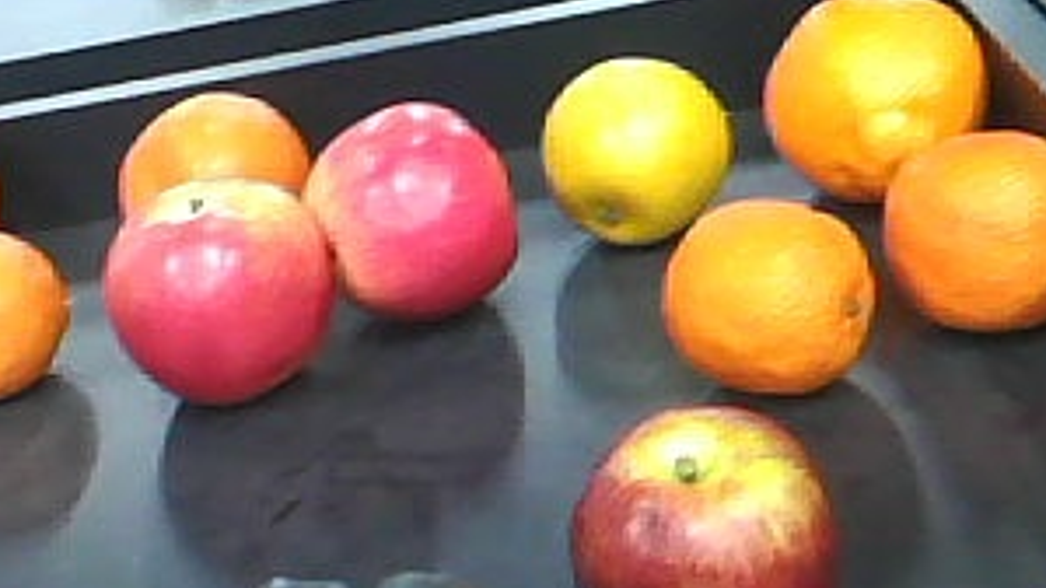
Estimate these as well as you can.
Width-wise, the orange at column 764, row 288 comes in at 0.07 metres.
